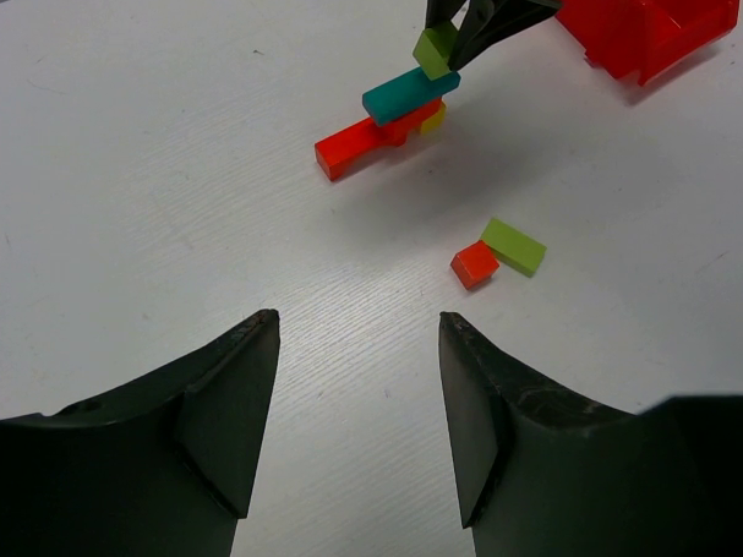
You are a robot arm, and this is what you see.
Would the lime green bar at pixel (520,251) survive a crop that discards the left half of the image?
yes
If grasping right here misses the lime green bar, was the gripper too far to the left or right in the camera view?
left
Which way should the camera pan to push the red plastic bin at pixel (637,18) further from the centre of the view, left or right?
left
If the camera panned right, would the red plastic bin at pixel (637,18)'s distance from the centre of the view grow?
no
